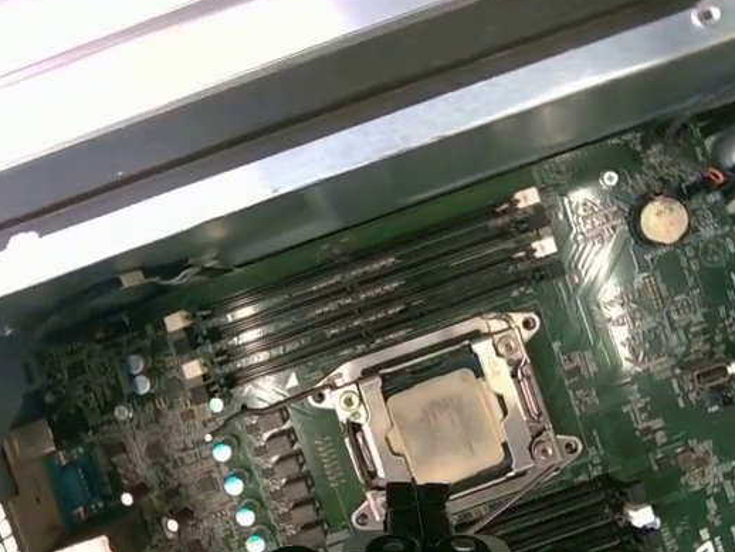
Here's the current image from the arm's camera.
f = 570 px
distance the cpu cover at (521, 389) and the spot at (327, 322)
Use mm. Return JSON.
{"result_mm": 85}
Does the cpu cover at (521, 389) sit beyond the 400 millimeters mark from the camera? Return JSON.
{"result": false}
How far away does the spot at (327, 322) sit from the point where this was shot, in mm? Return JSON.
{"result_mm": 238}
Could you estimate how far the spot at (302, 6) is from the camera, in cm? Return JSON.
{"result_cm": 26.6}
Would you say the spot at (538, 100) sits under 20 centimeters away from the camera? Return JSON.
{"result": true}
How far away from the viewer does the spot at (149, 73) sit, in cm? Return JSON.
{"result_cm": 26.7}
